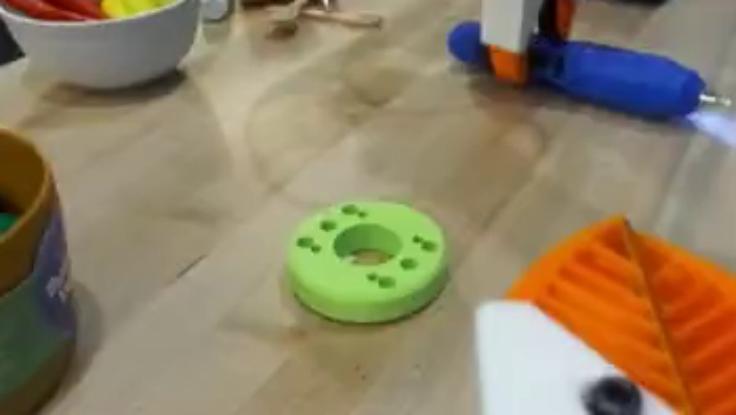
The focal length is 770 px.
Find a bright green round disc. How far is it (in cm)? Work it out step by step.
Location: (369, 245)
Edges: (289, 263), (446, 263)
Size in the image = 446 - 289 = 157 px
True size ≈ 8.5 cm
Depth = focal length × true size / size in the image = 770 × 8.5 / 157 = 41.7 cm
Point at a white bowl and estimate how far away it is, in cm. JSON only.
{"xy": [106, 53], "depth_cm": 55.8}
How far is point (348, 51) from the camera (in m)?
0.68
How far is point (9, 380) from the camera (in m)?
0.33
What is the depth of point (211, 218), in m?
0.47
